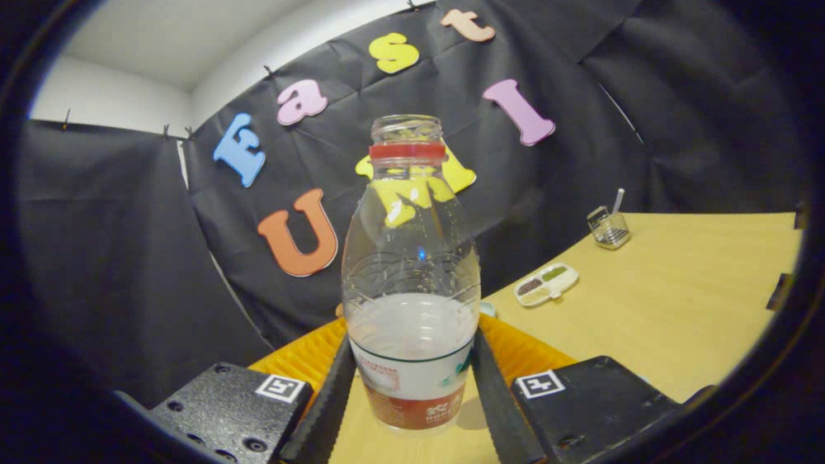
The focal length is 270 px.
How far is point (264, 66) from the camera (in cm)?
107.8
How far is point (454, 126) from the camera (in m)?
0.90
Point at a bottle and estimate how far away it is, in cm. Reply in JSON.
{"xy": [412, 264], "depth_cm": 9.8}
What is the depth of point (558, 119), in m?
0.85
